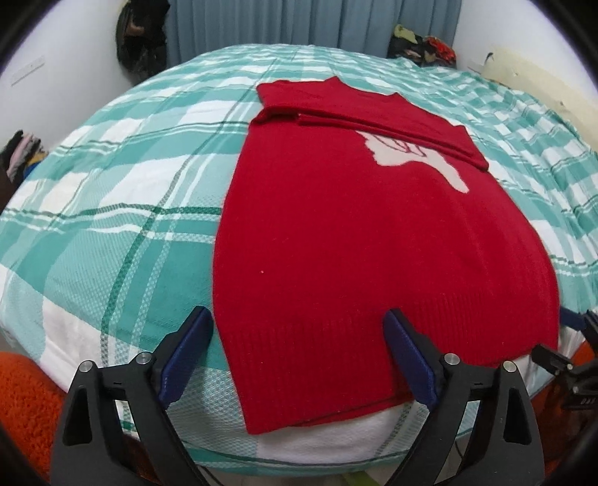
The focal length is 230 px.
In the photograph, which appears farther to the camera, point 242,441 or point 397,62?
point 397,62

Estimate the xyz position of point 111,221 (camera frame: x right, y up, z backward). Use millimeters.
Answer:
(-146, 20, -140)

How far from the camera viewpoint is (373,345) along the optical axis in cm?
10.1

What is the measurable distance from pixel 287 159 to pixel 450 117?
0.55 metres

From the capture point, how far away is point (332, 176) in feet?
0.56

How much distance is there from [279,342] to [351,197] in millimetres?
108

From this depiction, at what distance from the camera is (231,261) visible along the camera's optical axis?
12.0 cm

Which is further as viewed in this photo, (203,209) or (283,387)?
(203,209)

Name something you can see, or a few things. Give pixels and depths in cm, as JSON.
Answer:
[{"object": "red sweater", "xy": [366, 239], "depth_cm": 13.5}, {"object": "green-and-white checked bedspread", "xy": [123, 209], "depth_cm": 15.0}]

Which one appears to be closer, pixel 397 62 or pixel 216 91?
pixel 216 91

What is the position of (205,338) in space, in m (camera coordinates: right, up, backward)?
(-0.042, -0.042, -0.096)

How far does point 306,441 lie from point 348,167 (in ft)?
0.63

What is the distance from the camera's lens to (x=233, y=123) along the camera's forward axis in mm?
251

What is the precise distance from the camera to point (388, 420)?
0.289ft

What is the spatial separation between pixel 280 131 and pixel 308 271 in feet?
0.56

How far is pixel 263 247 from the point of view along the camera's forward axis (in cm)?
12.7

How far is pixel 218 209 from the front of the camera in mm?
150

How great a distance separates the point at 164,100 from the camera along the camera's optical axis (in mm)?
344
